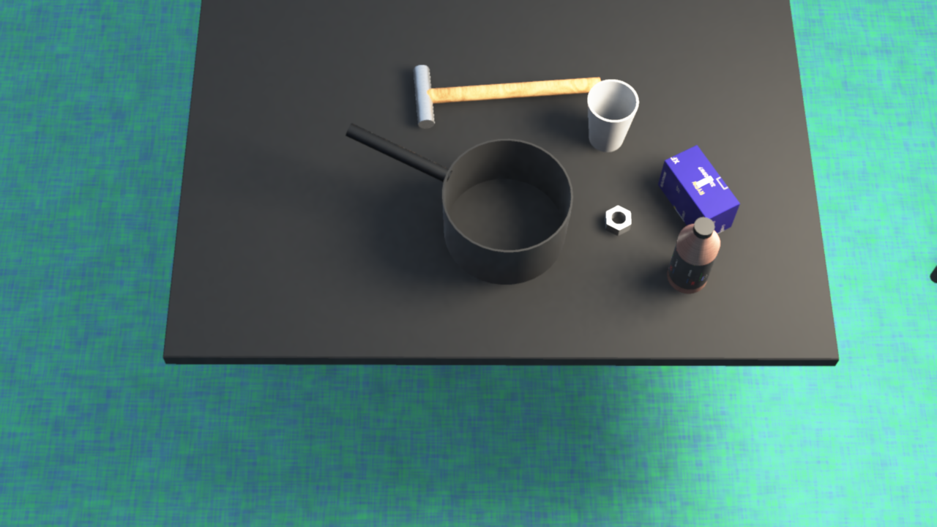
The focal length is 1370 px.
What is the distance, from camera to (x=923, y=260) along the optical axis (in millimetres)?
2864

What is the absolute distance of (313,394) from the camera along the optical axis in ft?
8.874

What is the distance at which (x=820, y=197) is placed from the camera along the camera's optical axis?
9.614 ft

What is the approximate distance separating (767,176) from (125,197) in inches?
54.46

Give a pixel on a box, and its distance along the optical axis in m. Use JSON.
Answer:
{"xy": [697, 189], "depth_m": 2.142}

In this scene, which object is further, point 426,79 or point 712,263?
point 426,79

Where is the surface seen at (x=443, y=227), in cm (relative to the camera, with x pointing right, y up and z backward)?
(-4.0, 5.8, -219.2)

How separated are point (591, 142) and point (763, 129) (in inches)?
11.46

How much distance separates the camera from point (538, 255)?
208.1 cm

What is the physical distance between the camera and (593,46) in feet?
7.742

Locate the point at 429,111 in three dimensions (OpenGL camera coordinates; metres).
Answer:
(-0.065, 0.251, -2.263)

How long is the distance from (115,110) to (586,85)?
47.40 inches

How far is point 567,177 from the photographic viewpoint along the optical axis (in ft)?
6.902

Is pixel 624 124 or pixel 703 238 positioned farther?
pixel 624 124

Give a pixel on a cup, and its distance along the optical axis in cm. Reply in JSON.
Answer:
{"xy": [613, 108], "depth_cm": 224.9}

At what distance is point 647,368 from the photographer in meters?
2.741

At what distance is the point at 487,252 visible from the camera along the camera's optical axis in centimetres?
205.6

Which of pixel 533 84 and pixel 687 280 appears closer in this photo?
pixel 687 280

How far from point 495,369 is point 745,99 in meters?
0.767
